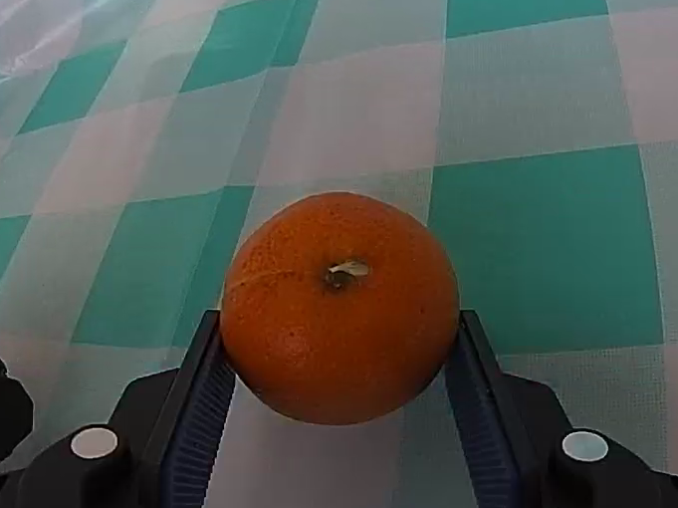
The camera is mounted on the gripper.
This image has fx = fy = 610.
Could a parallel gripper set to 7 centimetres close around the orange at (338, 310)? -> Yes
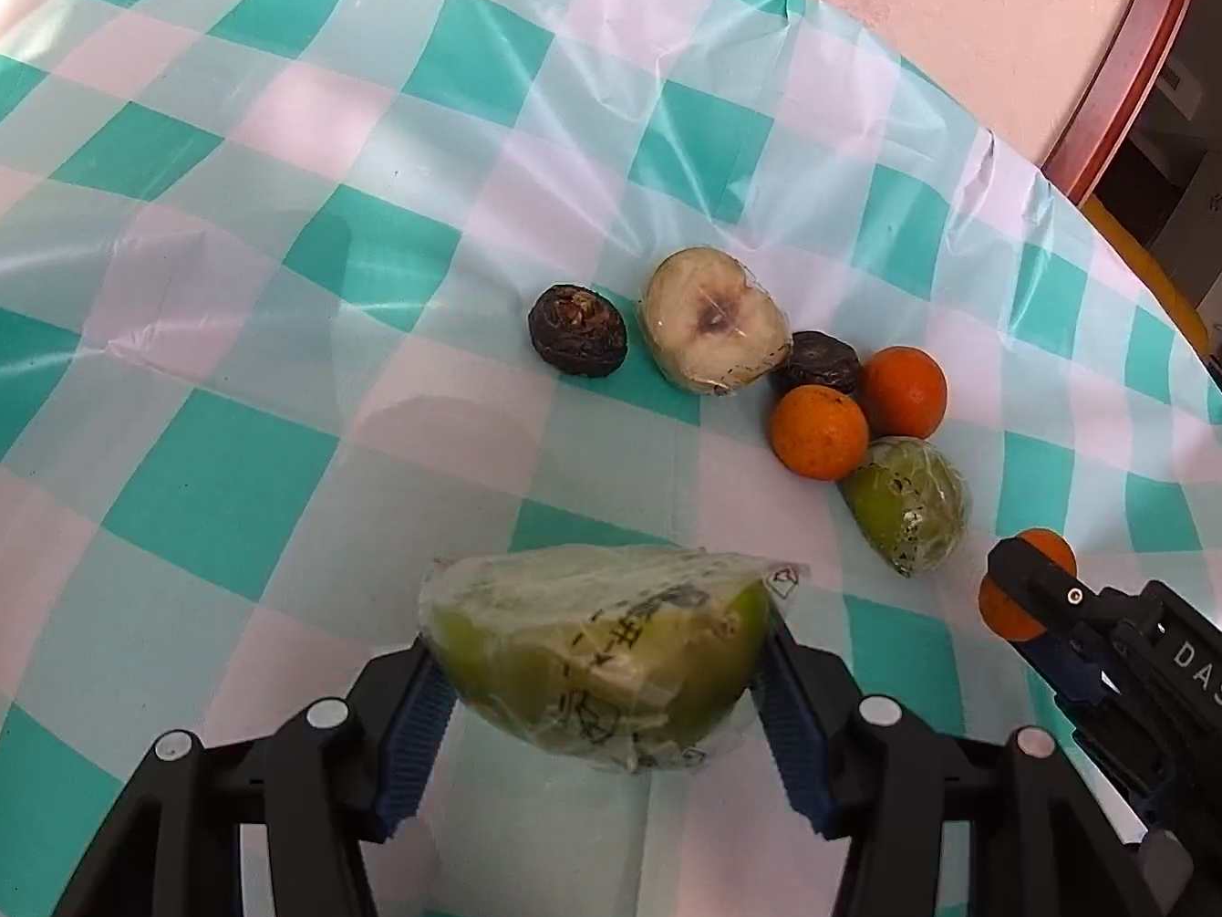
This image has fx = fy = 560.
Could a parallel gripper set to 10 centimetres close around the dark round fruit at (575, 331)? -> Yes
